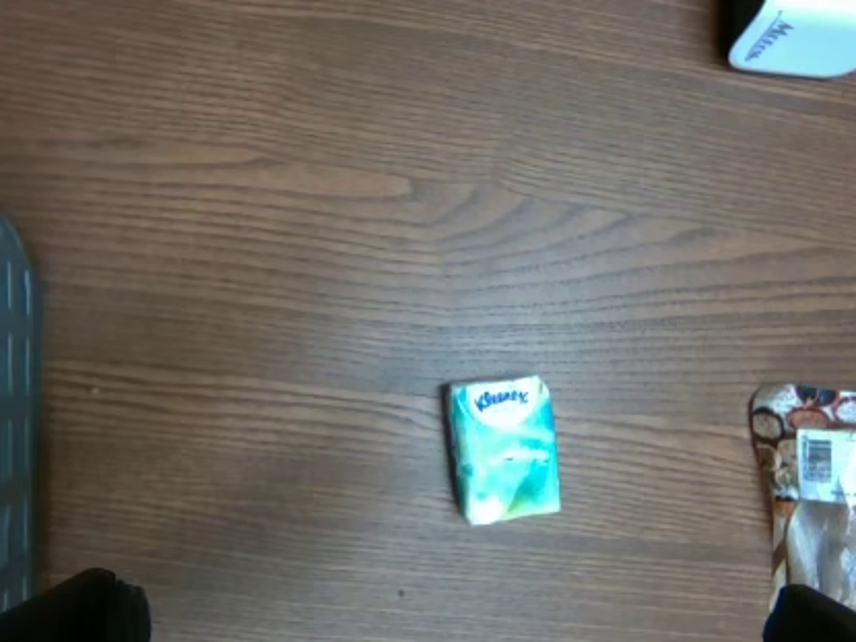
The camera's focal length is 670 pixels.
The white printed label at 848,465 lies ahead of the gripper tips, along the gripper axis, by 0.263 m.
Measured against the claw, the white printed label at 848,465 lies right.
